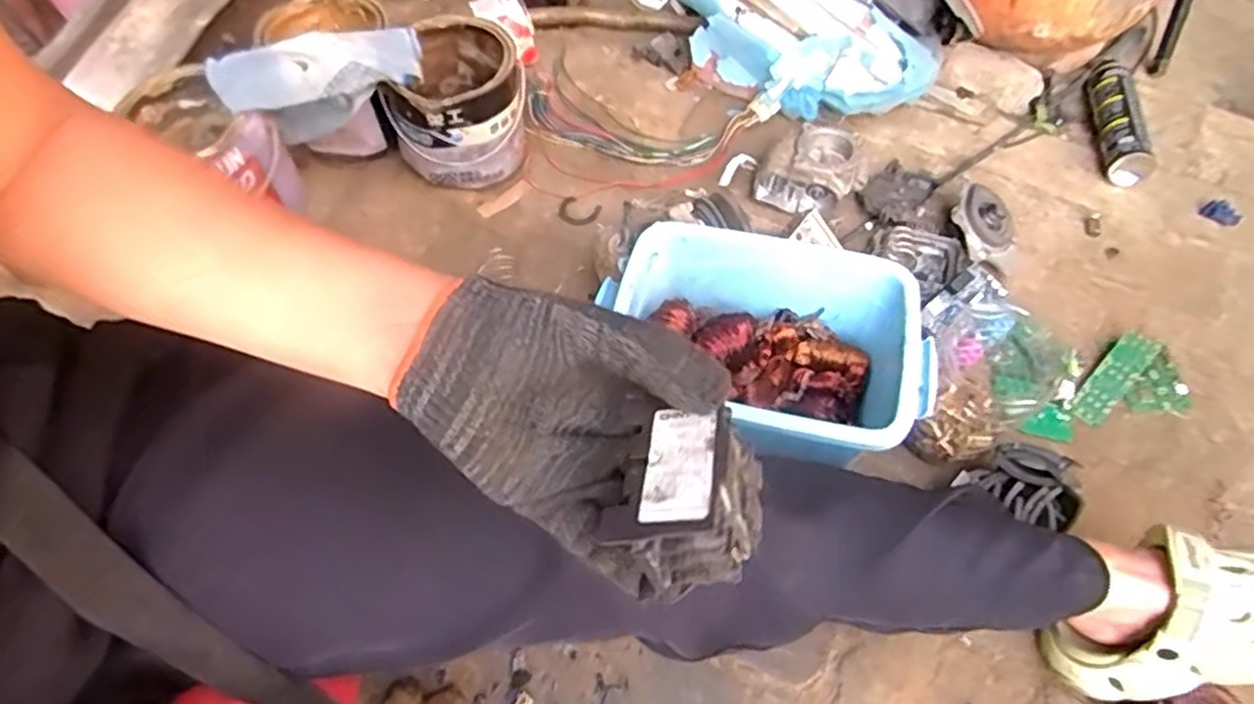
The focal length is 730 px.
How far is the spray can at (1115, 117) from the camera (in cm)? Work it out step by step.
Opposite edges: (1102, 64), (1133, 186)
Real span: about 16.8 cm
Apparent span = sqrt((1133 - 1102)^2 + (186 - 64)^2) = 126 px
Depth = focal length * real span / apparent span = 730 * 16.8 / 126 = 97.3 cm
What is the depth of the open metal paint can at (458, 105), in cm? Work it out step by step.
Opposite edges: (449, 14), (449, 188)
Real span: about 21.7 cm
Apparent span = 188 - 14 = 174 px
Depth = focal length * real span / apparent span = 730 * 21.7 / 174 = 91.0 cm
